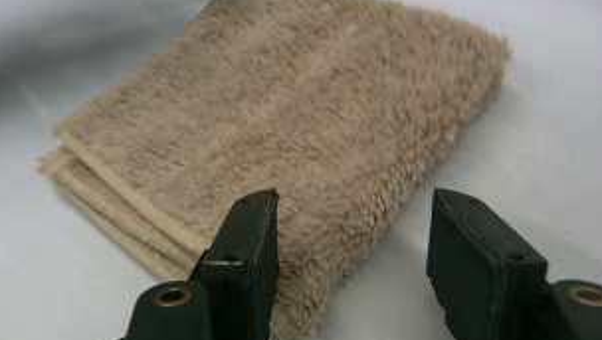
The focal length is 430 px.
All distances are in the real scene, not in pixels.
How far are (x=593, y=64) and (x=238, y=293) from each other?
0.493ft

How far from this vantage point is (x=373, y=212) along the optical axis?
110 millimetres

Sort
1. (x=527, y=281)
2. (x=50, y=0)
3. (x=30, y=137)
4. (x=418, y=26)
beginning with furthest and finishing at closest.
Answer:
1. (x=50, y=0)
2. (x=30, y=137)
3. (x=418, y=26)
4. (x=527, y=281)

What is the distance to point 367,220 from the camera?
0.356 ft

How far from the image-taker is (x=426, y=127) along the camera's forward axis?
12.7cm

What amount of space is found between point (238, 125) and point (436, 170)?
73mm

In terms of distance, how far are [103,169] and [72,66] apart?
10.0cm

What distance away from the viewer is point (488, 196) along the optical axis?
0.13 m

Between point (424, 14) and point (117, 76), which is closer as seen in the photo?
point (424, 14)

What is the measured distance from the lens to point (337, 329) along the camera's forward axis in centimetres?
11.7

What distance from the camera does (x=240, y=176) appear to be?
0.452 ft

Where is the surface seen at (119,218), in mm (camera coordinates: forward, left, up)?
(148, 61, -17)

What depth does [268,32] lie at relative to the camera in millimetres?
186

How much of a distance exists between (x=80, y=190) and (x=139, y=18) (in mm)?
120

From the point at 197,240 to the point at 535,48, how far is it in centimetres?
14.0

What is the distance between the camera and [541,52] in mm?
159

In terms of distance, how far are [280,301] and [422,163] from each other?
55 millimetres

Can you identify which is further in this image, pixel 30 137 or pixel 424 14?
pixel 30 137

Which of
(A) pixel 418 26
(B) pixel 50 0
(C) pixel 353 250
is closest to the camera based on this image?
(C) pixel 353 250

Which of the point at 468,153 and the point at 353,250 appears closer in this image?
the point at 353,250

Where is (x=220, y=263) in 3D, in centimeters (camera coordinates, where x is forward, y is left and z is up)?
(7.0, 1.3, -1.5)

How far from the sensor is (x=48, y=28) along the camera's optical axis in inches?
10.31

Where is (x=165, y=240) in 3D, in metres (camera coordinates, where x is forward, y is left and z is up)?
(0.130, 0.041, -0.021)
